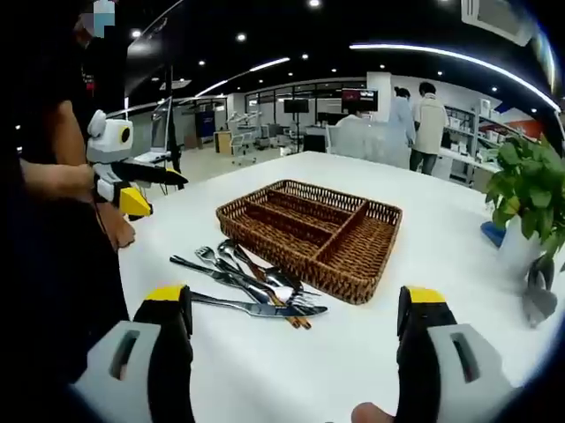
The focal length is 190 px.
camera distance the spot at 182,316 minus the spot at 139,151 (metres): -4.039
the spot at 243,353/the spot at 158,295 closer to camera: spot at 158,295
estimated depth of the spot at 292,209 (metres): 0.483
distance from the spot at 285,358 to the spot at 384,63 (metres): 5.410
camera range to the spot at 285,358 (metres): 0.169
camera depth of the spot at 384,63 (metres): 3.204
